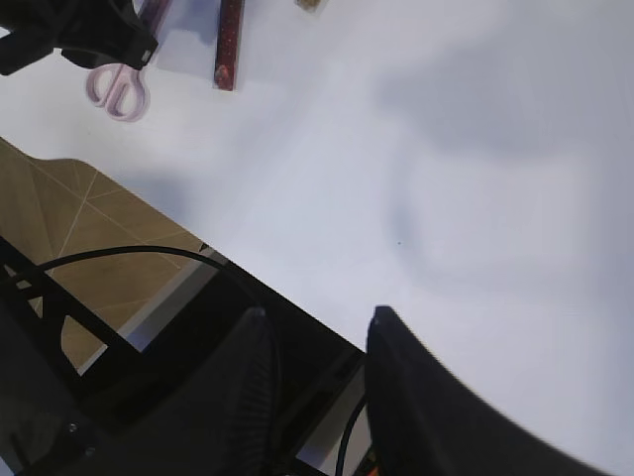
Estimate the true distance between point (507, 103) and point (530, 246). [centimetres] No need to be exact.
9 cm
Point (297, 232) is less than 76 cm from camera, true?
Yes
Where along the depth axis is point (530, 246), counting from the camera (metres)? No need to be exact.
0.31 m
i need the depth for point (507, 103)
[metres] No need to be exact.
0.31 m
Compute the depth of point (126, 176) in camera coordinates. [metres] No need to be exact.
0.39 m
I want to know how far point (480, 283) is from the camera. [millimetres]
322 mm
